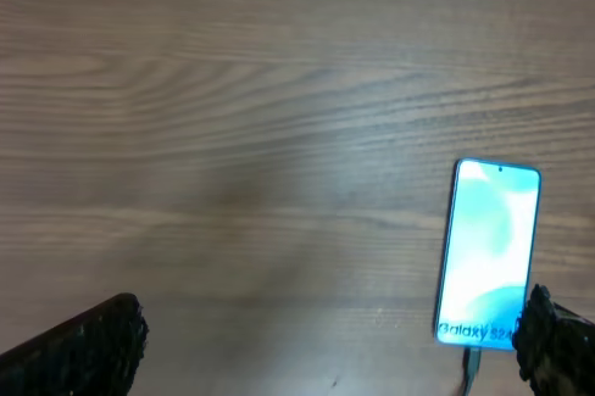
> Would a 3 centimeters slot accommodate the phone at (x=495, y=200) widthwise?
No
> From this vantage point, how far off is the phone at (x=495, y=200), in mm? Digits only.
338
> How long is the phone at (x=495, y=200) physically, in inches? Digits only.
6.2
